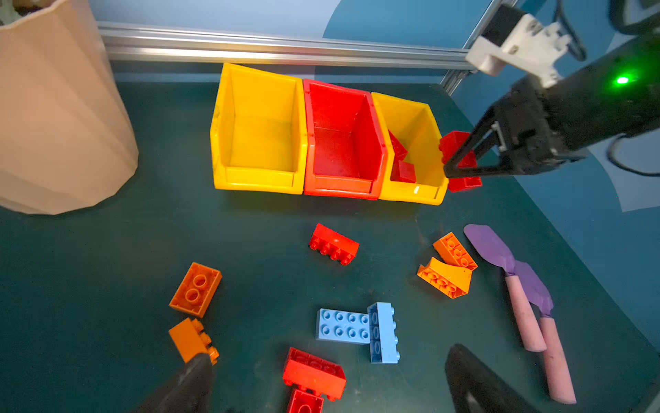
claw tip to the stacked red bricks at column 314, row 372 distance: 16.6 centimeters
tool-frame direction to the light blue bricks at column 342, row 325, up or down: down
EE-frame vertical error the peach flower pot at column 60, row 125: up by 7.3 centimeters
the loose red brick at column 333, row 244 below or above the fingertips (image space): above
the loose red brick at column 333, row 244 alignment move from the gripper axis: right by 1.6 centimeters; down by 7.1 centimeters
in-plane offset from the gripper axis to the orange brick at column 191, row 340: left by 12.7 centimeters; down by 10.4 centimeters
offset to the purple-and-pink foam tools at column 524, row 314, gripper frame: right by 30.3 centimeters; down by 17.3 centimeters; forward by 18.9 centimeters
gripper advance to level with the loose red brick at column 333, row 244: 20.6 centimeters
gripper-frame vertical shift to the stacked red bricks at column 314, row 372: down by 14.0 centimeters
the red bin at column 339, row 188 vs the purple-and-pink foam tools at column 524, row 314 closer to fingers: the red bin
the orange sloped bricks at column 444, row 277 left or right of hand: right
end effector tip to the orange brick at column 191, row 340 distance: 19.0 centimeters
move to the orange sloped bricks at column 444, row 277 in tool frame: right by 17.6 centimeters; down by 11.9 centimeters; forward by 20.1 centimeters
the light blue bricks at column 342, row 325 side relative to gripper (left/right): right
